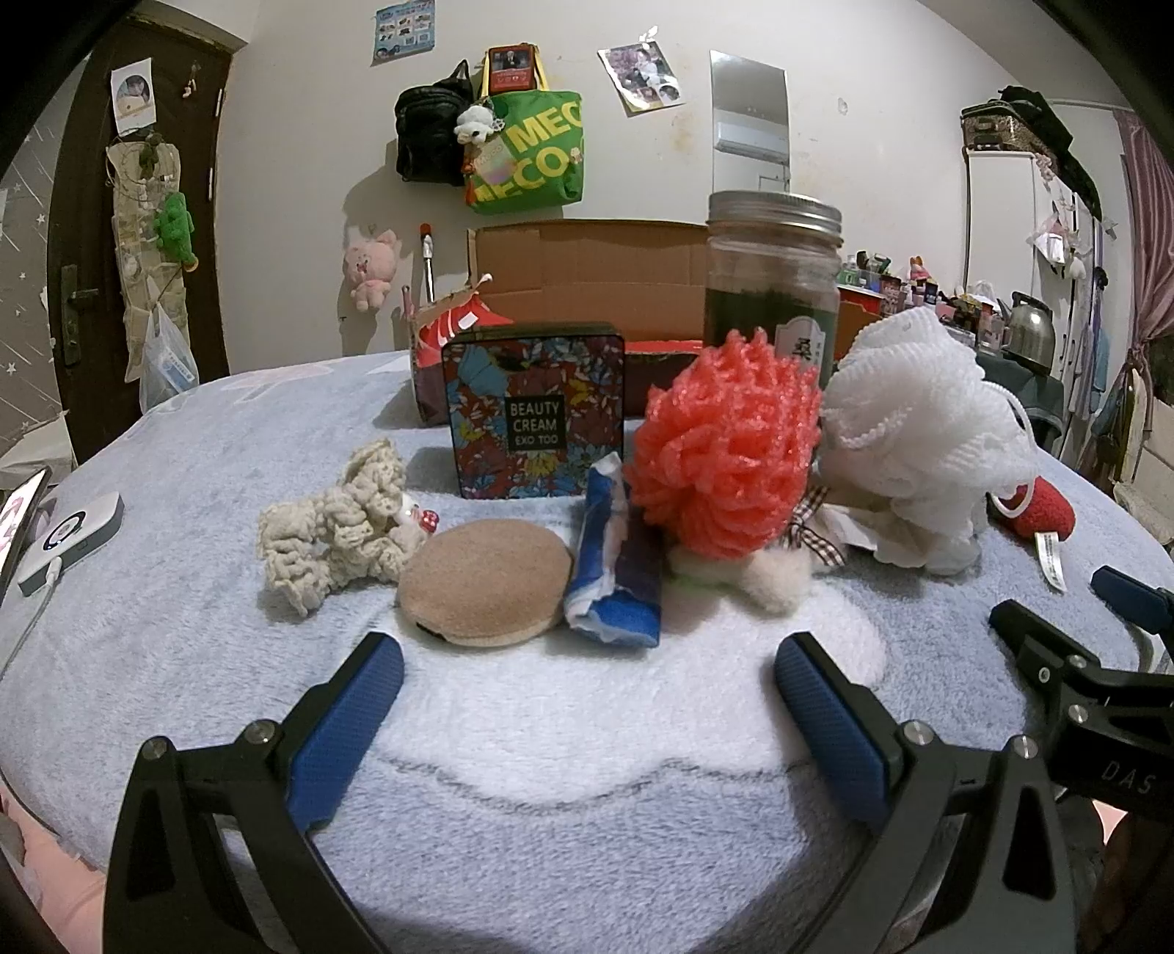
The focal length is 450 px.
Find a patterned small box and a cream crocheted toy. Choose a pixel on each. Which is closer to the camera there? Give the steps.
Patterned small box: pixel (536, 395), depth: about 15.4 cm
Cream crocheted toy: pixel (332, 538), depth: about 11.2 cm
Comparison: 11.2 < 15.4
Closer to the camera: cream crocheted toy
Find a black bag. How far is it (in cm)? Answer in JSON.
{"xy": [430, 150], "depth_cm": 82.6}
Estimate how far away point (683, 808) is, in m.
0.07
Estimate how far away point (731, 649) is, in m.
0.10
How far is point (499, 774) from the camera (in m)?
0.08
